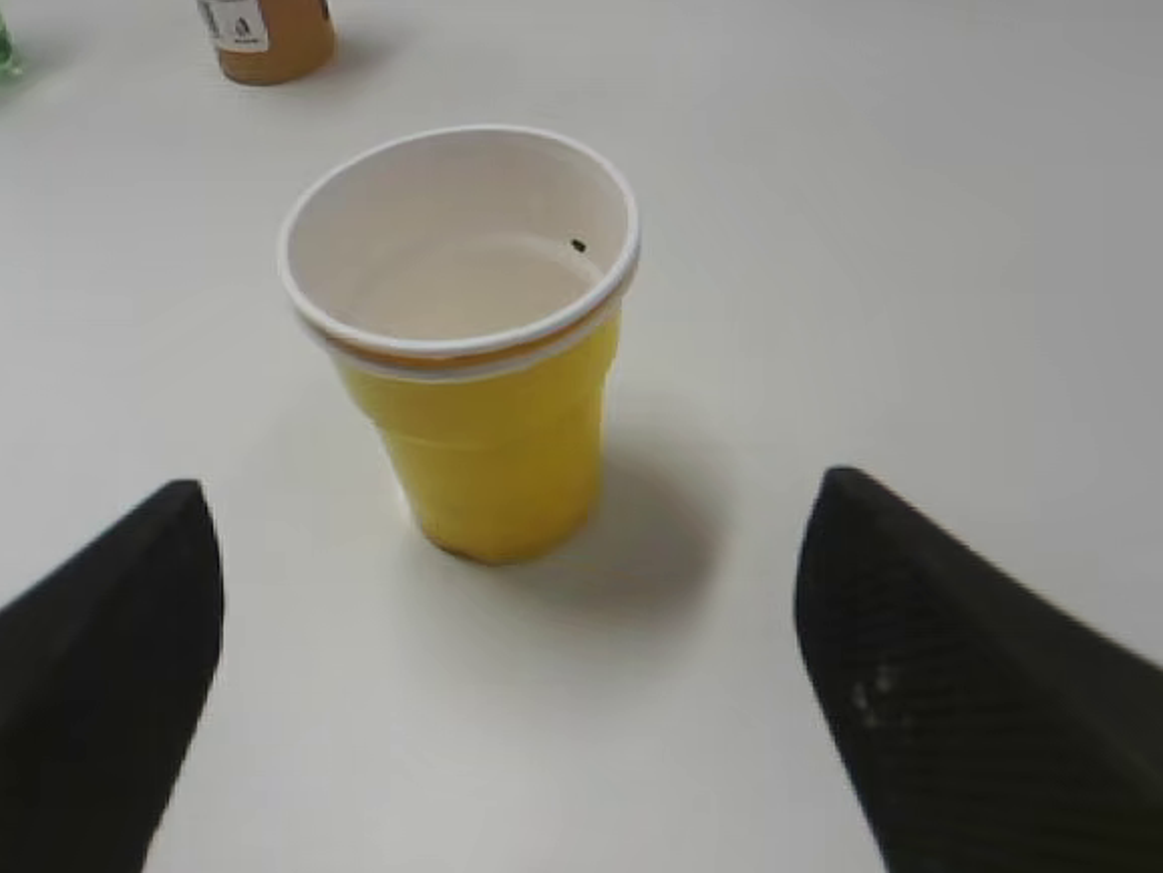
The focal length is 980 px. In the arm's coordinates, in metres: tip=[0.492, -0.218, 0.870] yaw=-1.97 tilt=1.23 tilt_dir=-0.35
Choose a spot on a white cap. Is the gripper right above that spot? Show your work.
White cap: at (459, 240)
Where the gripper would land: (577, 848)
Gap right in the picture ≈ -0.015 m
Gap up in the picture ≈ 0.111 m
Picture right, in the arm's axes = (cos(yaw), sin(yaw)) = (cos(-1.97), sin(-1.97)) = (-0.389, -0.921)
Picture up, in the arm's axes = (-sin(yaw), cos(yaw)) = (0.921, -0.389)
Move = gap right × picture right + gap up × picture up = -0.015 × (-0.389, -0.921) + 0.111 × (0.921, -0.389) = (0.108, -0.029) m
New position = tip + move = (0.492, -0.218) + (0.108, -0.029) = (0.600, -0.247) m
Distance to move = √(0.108² + (-0.029)²) = 0.112 m
Lined up (within 0.02 m)? 0.112 ≥ 0.02, so no
